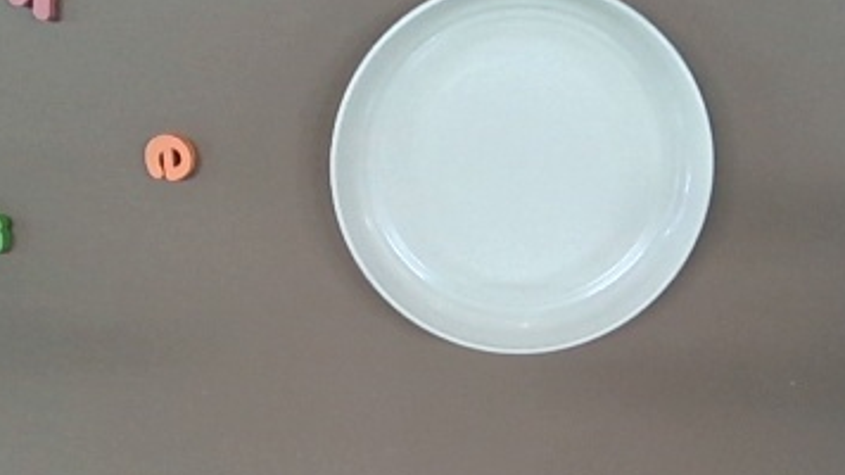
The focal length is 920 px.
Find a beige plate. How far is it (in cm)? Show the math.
Location: (523, 165)
Edge pixels: (328, 166), (715, 166)
Apparent span = 715 − 328 = 387 px
Actual span ≈ 20.0 cm
Distance from the camera = focal length × actual span / apparent span = 920 × 20.0 / 387 = 47.5 cm
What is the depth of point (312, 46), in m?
0.483
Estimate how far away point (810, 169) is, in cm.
49.5
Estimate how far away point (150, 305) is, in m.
0.540
